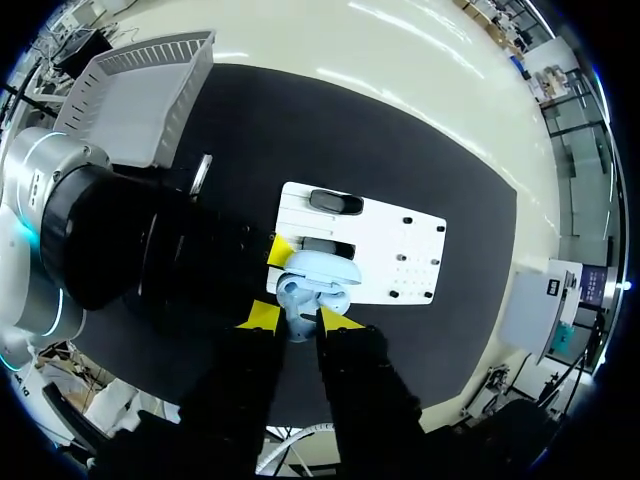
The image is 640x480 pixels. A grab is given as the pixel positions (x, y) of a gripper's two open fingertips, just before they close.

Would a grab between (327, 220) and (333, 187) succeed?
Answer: Yes

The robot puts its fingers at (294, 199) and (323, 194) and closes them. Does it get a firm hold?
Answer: No

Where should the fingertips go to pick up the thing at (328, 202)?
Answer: [[328, 221], [334, 187]]

